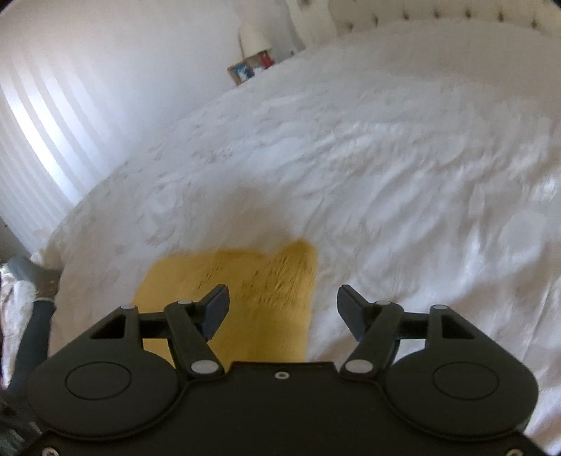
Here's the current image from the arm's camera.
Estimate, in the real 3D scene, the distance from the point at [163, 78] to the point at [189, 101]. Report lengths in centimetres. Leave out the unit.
22.7
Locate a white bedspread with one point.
[403, 168]
